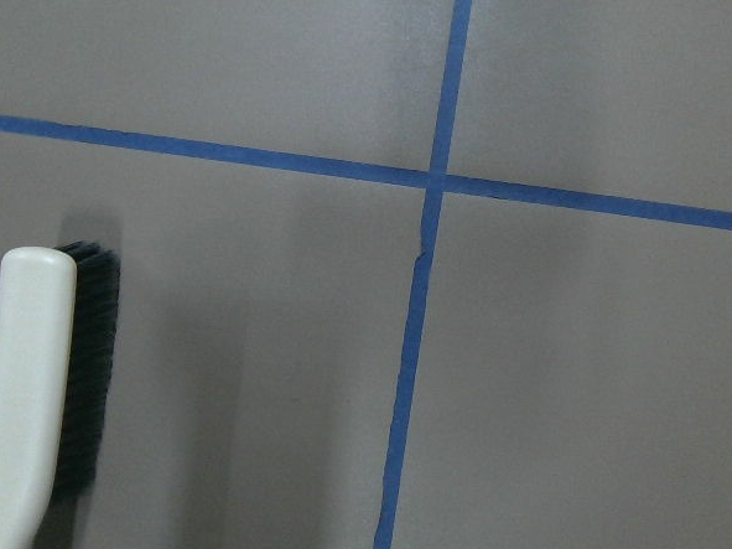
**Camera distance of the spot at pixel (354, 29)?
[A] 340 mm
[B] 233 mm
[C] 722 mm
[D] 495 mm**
[A] 340 mm

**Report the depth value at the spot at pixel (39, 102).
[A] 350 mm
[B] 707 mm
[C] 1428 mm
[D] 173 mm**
[A] 350 mm

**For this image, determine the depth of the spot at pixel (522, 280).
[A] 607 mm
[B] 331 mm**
[B] 331 mm

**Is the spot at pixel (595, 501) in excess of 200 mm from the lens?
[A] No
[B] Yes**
[B] Yes

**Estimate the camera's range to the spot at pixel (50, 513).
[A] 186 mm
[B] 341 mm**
[B] 341 mm

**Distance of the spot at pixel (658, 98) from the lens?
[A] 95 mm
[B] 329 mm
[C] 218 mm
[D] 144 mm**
[B] 329 mm

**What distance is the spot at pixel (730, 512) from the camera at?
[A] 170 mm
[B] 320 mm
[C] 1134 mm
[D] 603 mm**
[B] 320 mm

